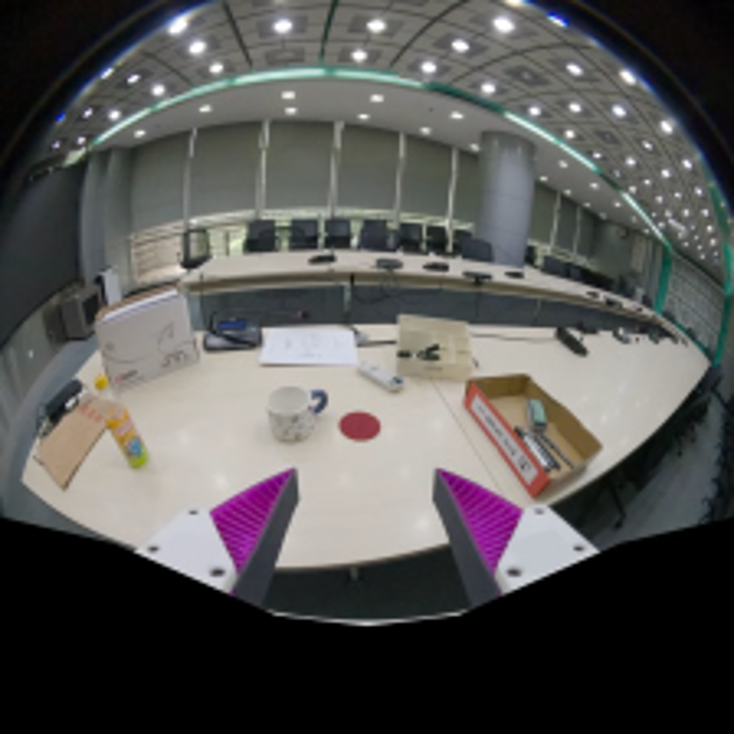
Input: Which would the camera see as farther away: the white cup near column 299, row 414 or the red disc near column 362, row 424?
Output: red disc
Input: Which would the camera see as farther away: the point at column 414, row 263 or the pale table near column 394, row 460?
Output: point at column 414, row 263
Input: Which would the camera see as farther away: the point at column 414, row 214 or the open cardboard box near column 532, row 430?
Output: point at column 414, row 214
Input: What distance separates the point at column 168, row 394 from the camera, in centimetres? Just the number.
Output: 63.9
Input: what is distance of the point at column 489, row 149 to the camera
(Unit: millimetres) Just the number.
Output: 3321
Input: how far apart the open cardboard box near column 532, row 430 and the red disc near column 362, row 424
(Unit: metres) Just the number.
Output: 0.415
